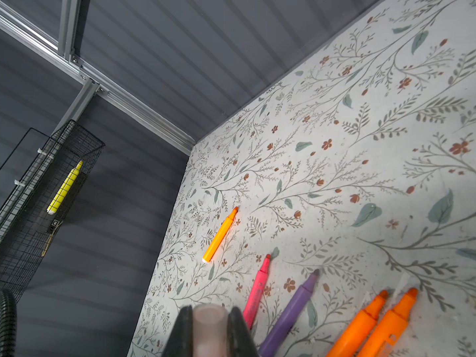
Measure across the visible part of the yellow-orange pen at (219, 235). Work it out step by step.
True span ~ 12.2 cm
Edge pixels: (204, 262), (237, 206)
Span in the image = sqrt((237 - 204)**2 + (262 - 206)**2) = 65 px
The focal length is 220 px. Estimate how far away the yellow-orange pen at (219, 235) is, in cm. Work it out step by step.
Distance = focal length * true span / span in the image = 220 * 12.2 / 65 = 41.3 cm
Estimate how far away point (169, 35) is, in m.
0.549
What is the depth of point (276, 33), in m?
0.488
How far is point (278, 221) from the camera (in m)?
0.346
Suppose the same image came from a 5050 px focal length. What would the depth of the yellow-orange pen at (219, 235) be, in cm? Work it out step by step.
Distance = focal length * true span / span in the image = 5050 * 12.2 / 65 = 947.8 cm
